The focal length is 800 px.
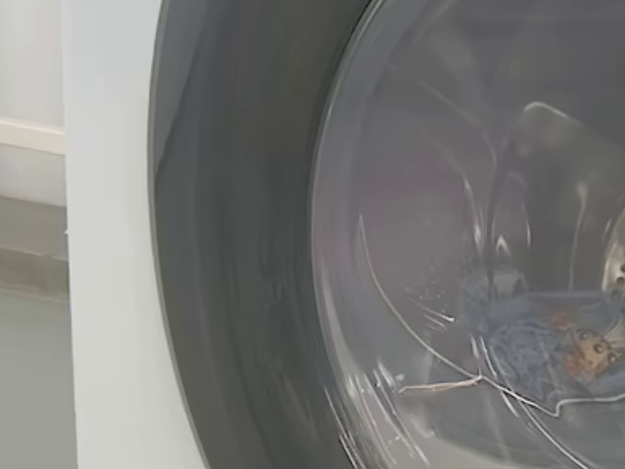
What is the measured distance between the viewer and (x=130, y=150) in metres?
0.459

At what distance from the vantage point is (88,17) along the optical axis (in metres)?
0.447

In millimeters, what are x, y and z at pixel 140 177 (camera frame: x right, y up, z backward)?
(-91, 28, -461)

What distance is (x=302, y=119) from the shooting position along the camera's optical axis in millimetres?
419

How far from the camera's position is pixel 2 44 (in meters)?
1.320

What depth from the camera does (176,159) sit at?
0.429 m

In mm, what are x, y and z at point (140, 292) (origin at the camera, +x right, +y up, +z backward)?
(-99, -37, -484)

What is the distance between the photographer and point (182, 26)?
0.410 m

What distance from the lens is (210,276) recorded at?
440 millimetres

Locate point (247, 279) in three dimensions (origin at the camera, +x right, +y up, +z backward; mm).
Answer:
(-33, -26, -439)

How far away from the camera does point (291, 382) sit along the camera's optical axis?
1.381 feet

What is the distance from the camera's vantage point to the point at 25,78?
133.2cm
